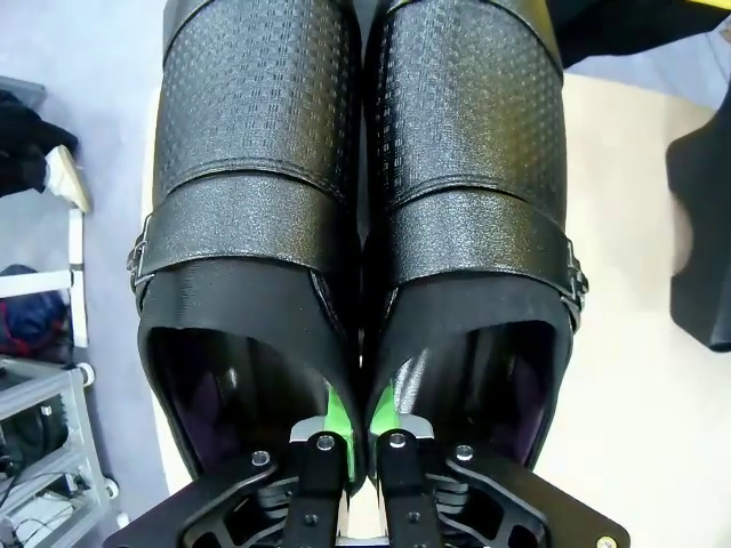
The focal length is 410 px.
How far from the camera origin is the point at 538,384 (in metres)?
0.123

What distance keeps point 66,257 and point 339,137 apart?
1630 millimetres

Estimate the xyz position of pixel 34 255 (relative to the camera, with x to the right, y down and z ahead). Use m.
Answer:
(-1.343, -0.103, 1.307)

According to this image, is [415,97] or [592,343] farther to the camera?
[592,343]

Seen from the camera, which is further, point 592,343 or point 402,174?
point 592,343

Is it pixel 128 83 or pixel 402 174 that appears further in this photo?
pixel 128 83

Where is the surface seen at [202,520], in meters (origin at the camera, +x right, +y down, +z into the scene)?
(-0.039, 0.058, 0.083)

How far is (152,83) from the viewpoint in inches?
48.24

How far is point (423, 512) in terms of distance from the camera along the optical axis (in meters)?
0.082

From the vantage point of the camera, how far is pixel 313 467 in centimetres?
9.9

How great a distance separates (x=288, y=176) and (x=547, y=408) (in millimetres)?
106

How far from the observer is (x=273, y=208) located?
10.3cm

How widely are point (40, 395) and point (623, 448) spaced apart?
1.500 meters

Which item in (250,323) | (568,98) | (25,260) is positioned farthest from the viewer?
(25,260)

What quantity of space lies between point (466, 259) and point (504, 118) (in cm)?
4.7

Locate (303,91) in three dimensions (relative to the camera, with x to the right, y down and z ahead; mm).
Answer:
(-18, -56, 113)

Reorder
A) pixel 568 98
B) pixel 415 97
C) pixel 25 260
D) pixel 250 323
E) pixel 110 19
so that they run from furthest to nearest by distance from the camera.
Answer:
pixel 25 260 > pixel 110 19 > pixel 568 98 > pixel 415 97 > pixel 250 323

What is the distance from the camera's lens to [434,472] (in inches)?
3.93

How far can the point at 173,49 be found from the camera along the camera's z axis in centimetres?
12.1

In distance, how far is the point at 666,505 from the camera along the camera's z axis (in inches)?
12.69

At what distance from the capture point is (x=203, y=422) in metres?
0.126

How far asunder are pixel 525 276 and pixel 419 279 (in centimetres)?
2.7

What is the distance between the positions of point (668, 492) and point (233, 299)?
48.6 centimetres
